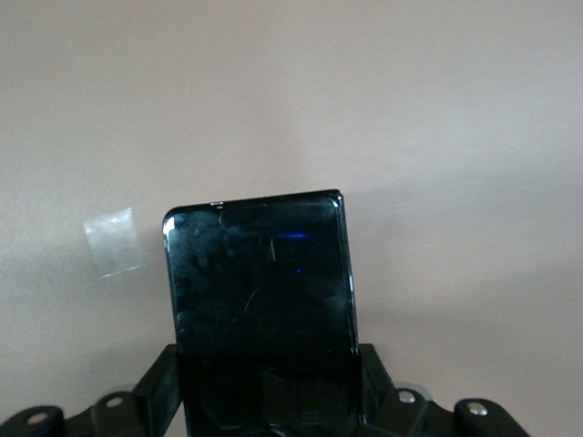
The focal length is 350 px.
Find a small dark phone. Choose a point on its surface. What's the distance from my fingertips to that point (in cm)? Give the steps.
Where the fingertips would meet: pixel (272, 355), depth ~ 16.4 cm
Small dark phone: pixel (260, 266), depth ~ 13.3 cm
Ahead = object depth - fingertip depth = 13.3 - 16.4 = -3.1 cm
Right of the fingertips ~ -0.3 cm
Down from the fingertips ~ -4.6 cm
Straight-line distance = sqrt(ahead**2 + right**2 + down**2) = sqrt((-3.1)**2 + (-0.3)**2 + (-4.6)**2) = 5.6 cm
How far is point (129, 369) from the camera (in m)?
0.17
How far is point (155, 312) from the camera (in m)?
0.17
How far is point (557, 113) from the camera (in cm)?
17.5
